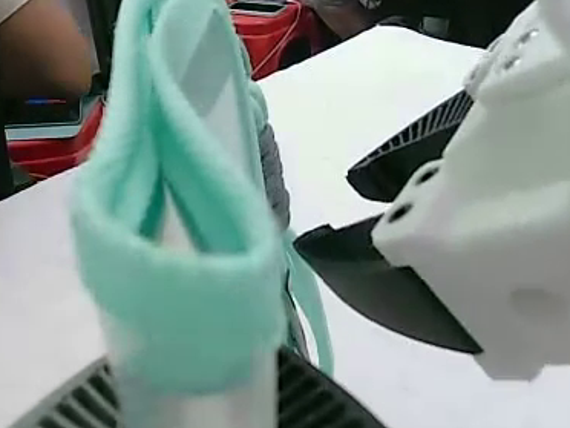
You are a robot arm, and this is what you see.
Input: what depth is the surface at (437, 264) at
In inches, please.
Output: around 5.4 in
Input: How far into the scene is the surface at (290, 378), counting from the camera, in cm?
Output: around 11.3 cm
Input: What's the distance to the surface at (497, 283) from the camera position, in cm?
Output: around 12.8 cm
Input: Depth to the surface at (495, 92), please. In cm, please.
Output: around 12.6 cm
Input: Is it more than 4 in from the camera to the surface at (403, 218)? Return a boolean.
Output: true
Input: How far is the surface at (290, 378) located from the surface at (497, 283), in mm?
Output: around 43 mm
